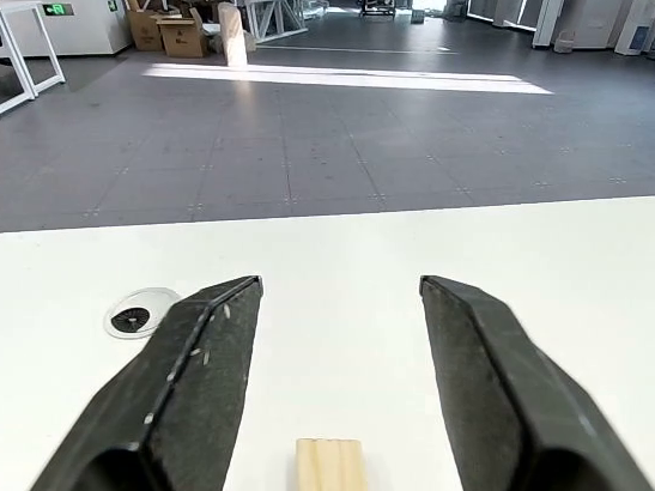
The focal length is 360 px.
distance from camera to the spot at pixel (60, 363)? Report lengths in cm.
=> Looks like 24.8 centimeters.
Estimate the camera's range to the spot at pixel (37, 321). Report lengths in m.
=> That's 0.277 meters.
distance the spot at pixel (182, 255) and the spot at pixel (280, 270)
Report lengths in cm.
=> 9.1 centimeters
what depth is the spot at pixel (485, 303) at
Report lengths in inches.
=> Somewhere near 2.8 inches.
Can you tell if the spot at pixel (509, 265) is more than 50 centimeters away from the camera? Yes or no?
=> no
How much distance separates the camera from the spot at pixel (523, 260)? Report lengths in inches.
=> It's about 13.1 inches away.
